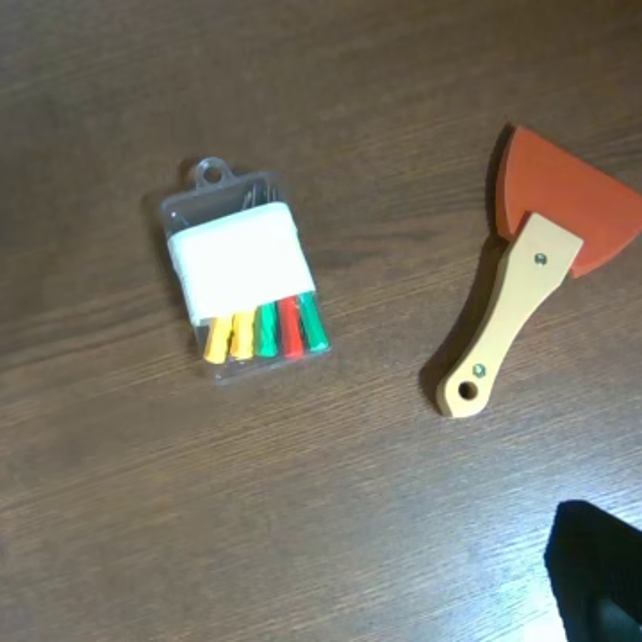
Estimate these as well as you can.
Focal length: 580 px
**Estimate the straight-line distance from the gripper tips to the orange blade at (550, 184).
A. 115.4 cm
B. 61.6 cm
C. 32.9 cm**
C. 32.9 cm

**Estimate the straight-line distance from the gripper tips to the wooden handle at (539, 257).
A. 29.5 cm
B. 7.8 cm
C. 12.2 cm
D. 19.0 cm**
A. 29.5 cm

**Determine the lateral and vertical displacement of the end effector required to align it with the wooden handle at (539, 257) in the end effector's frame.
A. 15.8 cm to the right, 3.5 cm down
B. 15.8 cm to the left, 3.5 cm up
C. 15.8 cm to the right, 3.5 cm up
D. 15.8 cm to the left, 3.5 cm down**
A. 15.8 cm to the right, 3.5 cm down

